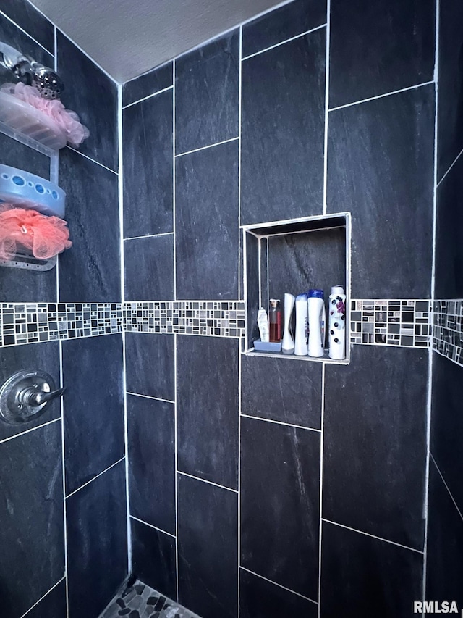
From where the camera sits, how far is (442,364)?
59cm

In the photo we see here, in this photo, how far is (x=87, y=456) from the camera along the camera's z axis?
0.95m

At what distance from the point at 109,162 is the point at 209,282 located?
638 mm

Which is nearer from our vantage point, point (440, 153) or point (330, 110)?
point (440, 153)

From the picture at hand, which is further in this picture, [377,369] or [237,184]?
[237,184]

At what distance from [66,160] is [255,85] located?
2.18ft

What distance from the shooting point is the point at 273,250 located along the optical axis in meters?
0.95

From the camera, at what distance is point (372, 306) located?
713 millimetres

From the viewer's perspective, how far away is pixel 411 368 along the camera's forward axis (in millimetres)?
680

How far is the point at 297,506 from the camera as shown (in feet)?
2.66

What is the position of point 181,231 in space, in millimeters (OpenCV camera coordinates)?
(-182, -285, 958)

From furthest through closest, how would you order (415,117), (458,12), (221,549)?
(221,549)
(415,117)
(458,12)

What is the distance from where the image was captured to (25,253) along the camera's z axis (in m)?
0.74

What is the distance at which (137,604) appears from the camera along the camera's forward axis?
1026mm

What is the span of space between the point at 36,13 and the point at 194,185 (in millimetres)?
648

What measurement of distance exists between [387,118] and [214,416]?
1.03m

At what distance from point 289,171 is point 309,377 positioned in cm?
62

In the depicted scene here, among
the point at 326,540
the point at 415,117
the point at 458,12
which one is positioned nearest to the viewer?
the point at 458,12

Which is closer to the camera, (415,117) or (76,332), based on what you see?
(415,117)

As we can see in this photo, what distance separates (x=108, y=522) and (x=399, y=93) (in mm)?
1702

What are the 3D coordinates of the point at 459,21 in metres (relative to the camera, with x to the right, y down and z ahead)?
(0.45, -0.57, 0.52)

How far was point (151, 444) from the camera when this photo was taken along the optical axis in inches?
41.6

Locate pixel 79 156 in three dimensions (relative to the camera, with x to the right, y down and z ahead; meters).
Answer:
(-0.54, -0.54, 0.92)
